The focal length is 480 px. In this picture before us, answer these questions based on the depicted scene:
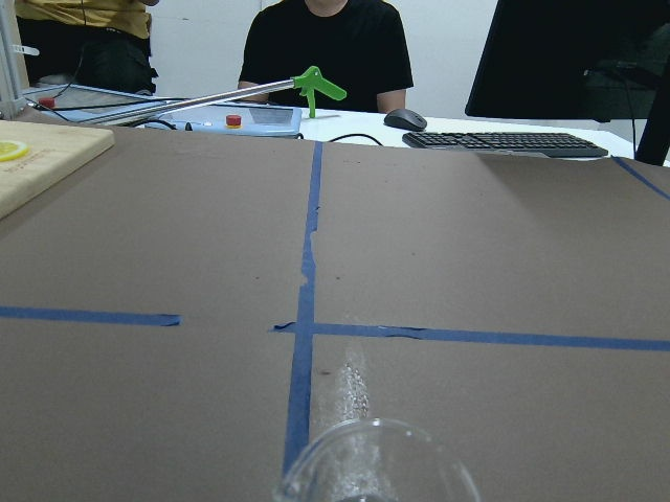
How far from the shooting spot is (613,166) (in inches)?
25.05

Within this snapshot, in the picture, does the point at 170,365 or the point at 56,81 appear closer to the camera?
the point at 170,365

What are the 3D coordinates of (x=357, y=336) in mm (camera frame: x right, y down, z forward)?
(12, 50, 281)

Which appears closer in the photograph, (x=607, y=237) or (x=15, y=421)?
(x=15, y=421)

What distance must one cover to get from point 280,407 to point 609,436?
0.515 feet

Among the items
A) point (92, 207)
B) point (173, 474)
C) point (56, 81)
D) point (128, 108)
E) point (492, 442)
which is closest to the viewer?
point (173, 474)

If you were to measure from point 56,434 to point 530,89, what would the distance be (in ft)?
2.28

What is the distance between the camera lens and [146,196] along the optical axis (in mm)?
434

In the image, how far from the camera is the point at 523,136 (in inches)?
44.00

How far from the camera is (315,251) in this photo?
0.37m

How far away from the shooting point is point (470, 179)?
551 mm

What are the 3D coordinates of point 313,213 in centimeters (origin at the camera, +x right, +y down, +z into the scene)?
(-2.0, -3.2, 43.0)

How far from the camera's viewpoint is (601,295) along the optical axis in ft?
1.13

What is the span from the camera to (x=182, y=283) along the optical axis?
1.032 feet

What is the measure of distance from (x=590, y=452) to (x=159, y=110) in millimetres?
931

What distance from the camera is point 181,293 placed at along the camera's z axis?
30.5cm

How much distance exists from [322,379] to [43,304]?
17.1 cm

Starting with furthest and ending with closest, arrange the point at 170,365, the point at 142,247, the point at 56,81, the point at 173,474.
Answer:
the point at 56,81 → the point at 142,247 → the point at 170,365 → the point at 173,474

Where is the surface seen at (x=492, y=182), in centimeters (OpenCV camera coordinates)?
(17.6, -7.6, 54.6)

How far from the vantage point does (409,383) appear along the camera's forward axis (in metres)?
0.25

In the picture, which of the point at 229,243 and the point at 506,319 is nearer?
the point at 506,319

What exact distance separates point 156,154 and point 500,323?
16.23 inches

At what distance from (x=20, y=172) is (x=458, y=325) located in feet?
1.25
